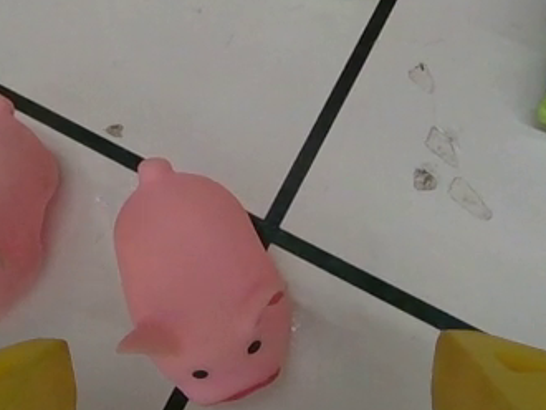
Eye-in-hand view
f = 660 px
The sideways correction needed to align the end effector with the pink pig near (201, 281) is nine millimetres left.
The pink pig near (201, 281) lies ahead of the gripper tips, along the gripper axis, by thirty millimetres.
